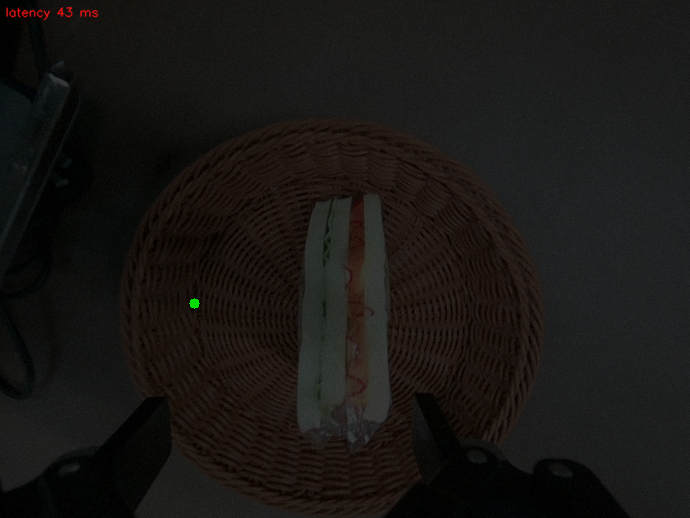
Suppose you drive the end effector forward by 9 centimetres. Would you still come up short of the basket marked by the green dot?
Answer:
Yes
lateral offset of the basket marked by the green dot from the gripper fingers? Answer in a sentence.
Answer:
The sideways correction needed to align the end effector with the basket marked by the green dot is 11.0 centimetres left.
